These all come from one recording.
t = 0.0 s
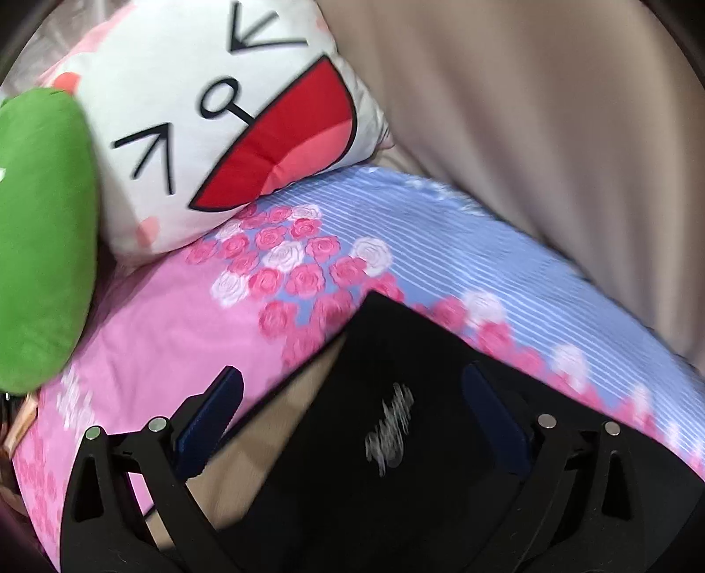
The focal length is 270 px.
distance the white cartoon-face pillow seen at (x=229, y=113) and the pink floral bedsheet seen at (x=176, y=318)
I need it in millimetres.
176 mm
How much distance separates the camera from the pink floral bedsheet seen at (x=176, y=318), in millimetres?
196 mm
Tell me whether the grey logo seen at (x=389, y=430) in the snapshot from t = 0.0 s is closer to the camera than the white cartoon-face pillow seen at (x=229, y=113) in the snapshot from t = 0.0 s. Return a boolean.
true
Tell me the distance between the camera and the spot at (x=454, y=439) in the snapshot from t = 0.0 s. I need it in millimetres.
129 mm
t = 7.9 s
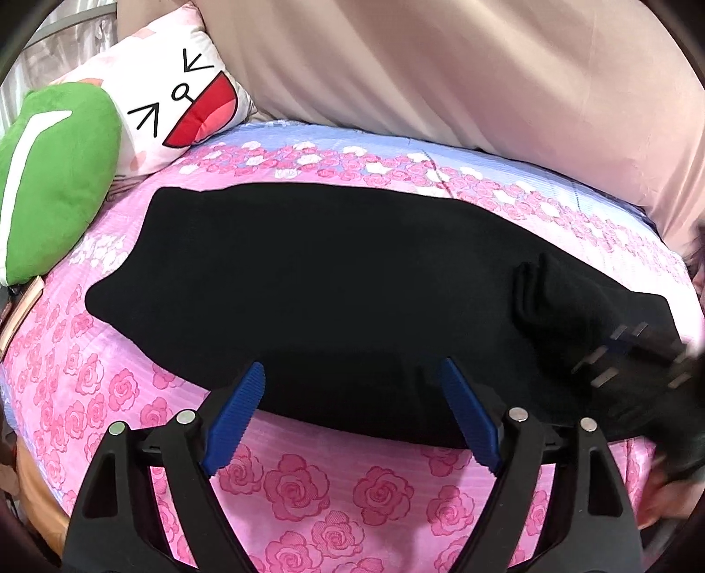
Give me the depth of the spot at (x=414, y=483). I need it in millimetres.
122 mm
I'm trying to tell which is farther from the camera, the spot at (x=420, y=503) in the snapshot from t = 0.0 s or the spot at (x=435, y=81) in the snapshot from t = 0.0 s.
the spot at (x=435, y=81) in the snapshot from t = 0.0 s
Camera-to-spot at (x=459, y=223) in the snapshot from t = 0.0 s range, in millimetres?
248 mm
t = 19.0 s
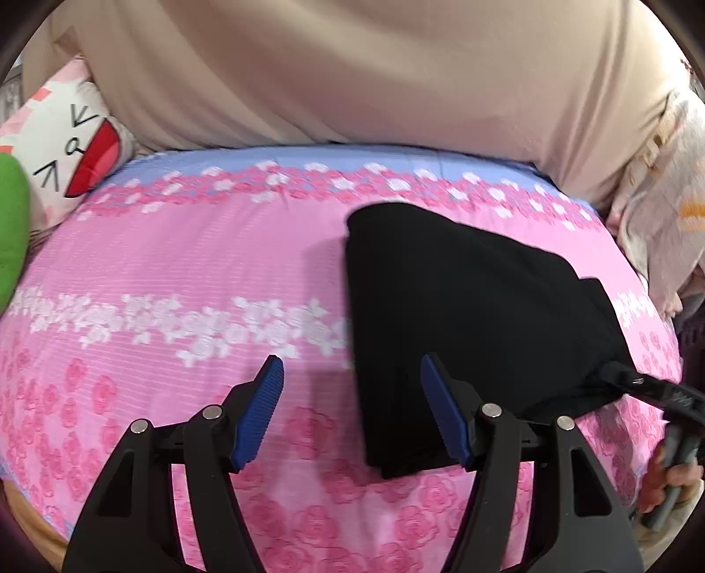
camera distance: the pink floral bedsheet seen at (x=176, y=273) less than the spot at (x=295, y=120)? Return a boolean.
true
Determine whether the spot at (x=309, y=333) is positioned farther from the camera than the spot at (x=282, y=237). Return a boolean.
false
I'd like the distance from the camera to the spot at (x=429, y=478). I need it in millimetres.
151 mm
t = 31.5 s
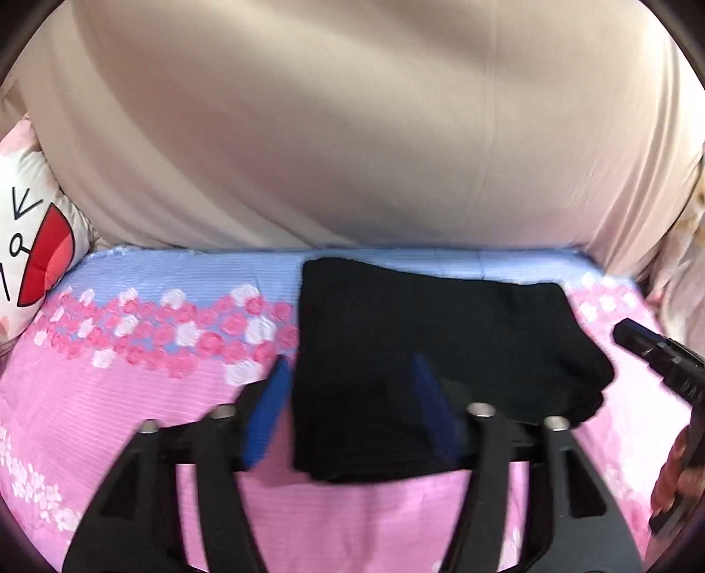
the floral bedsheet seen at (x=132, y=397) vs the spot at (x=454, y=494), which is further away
the floral bedsheet seen at (x=132, y=397)
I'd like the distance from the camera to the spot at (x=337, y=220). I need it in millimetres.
315 mm
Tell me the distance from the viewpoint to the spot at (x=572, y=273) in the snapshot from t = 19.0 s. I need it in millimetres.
259 mm
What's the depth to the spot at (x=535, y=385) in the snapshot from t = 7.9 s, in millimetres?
145 mm
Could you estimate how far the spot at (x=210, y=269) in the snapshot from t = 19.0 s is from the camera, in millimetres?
263 mm
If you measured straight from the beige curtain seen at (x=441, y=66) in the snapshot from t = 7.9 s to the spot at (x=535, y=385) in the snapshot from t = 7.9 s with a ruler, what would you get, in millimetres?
422 mm
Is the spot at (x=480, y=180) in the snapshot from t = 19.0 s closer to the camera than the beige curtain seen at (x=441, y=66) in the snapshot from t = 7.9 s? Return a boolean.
false
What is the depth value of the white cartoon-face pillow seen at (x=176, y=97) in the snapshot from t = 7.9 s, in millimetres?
323 mm
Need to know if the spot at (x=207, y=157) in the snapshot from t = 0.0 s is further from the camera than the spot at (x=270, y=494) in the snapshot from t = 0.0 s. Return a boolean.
true
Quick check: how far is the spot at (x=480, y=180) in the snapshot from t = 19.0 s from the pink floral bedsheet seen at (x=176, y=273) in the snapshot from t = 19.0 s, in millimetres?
523 mm
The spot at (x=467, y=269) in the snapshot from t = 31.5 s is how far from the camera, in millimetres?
372 mm
